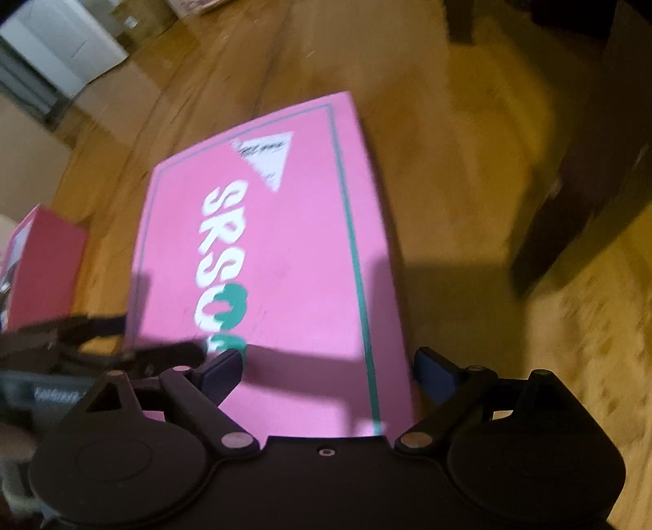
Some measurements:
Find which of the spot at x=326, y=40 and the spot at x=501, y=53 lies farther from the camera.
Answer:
spot at x=326, y=40
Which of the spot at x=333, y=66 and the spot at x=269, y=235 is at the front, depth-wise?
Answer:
spot at x=269, y=235
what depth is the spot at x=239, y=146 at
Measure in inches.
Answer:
7.9
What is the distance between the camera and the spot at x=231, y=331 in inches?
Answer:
6.0
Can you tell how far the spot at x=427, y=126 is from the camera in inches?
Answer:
9.3
